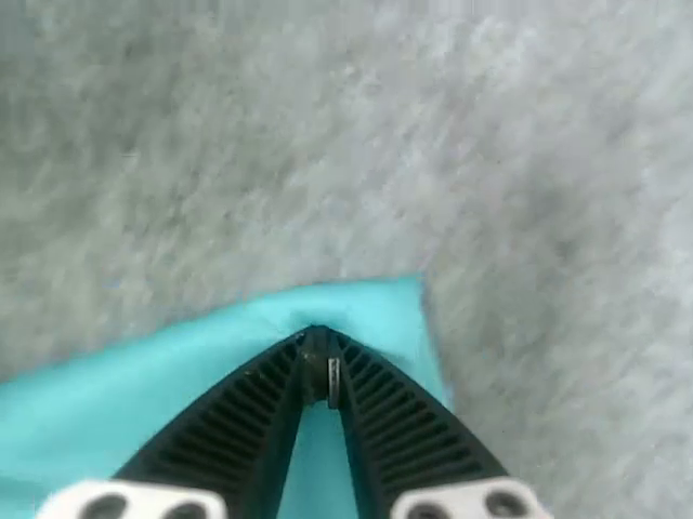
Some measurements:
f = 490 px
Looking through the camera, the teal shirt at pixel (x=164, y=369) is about 11 cm away.
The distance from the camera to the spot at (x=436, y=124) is 12 cm.
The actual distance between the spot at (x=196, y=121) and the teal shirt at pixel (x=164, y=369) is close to 6 cm.
